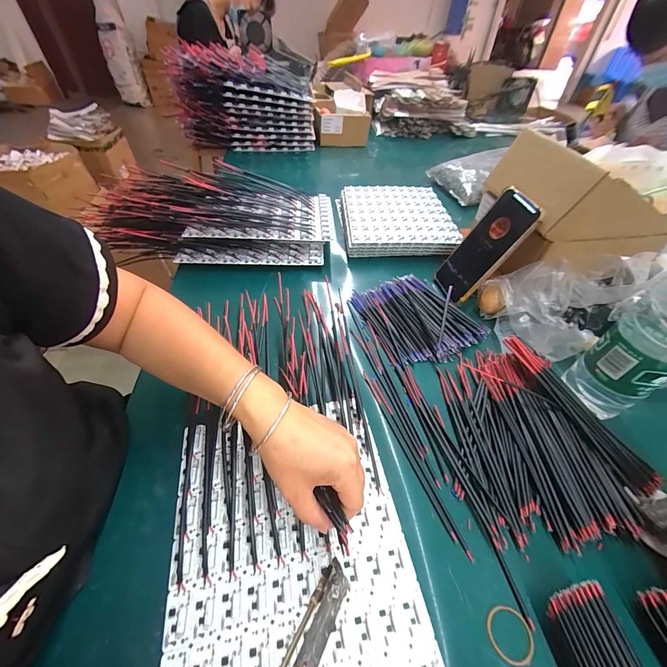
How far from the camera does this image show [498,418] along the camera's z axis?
1.146ft

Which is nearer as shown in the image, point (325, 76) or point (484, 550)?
point (484, 550)

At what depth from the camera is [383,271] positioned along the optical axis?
51.4 cm

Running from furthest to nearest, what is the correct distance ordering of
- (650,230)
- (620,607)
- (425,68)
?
1. (425,68)
2. (650,230)
3. (620,607)

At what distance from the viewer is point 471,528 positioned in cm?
28.3

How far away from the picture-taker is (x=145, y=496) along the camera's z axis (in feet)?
0.94

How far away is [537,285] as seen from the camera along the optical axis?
0.42 meters

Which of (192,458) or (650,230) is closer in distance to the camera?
(192,458)

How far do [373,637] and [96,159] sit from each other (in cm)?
260.8

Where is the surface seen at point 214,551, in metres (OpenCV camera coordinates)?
(-0.102, 0.187, 0.262)

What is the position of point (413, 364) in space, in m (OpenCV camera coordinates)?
(0.105, 0.041, 0.404)

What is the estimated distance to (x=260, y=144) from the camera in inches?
34.71

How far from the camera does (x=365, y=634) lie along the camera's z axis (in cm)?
23.1

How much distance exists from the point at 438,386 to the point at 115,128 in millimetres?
2340

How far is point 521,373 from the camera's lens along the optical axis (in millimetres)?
383

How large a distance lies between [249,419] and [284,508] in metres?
0.10

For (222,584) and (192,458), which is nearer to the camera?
(222,584)

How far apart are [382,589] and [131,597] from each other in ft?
0.66

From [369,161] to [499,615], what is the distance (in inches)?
40.62

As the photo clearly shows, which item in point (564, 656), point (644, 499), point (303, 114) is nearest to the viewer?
point (564, 656)

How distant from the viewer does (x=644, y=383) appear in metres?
0.29

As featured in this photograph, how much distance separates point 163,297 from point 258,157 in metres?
0.82

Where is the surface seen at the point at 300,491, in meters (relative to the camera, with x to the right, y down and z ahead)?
(-0.026, 0.124, 0.239)
